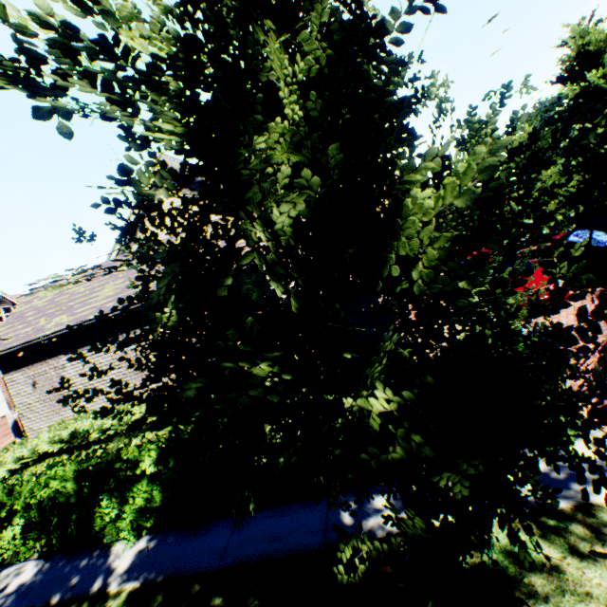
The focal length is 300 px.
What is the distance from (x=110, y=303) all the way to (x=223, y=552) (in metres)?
8.10

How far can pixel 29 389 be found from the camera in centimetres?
1054

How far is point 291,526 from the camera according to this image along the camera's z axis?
200 inches

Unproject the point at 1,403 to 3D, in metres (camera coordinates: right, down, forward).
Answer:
(-23.67, 7.84, 23.78)

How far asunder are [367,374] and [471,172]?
3.49 feet

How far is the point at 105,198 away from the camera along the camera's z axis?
2.10 meters

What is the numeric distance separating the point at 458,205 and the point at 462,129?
2179 mm

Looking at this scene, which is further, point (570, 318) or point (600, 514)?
point (570, 318)

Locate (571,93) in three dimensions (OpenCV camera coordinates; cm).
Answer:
(1304, -1022, 1477)

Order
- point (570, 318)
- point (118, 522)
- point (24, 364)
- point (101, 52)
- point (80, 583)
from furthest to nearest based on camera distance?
point (24, 364) > point (570, 318) > point (118, 522) > point (80, 583) > point (101, 52)

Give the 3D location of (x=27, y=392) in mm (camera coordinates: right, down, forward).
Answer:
(-9582, 3084, 10555)

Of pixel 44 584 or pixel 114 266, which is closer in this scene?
pixel 114 266

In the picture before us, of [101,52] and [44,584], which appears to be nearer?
[101,52]

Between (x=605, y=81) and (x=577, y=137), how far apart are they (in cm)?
1978

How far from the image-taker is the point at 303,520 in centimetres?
515

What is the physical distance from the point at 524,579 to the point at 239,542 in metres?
4.07

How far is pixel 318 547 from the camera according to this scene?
453cm

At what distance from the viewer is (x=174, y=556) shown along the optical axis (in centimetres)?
530

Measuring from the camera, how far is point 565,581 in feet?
10.3

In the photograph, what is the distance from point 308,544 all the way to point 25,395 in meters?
11.5

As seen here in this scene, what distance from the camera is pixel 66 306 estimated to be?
427 inches

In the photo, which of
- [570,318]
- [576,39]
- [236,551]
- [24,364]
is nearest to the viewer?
[236,551]

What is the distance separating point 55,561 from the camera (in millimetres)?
6258
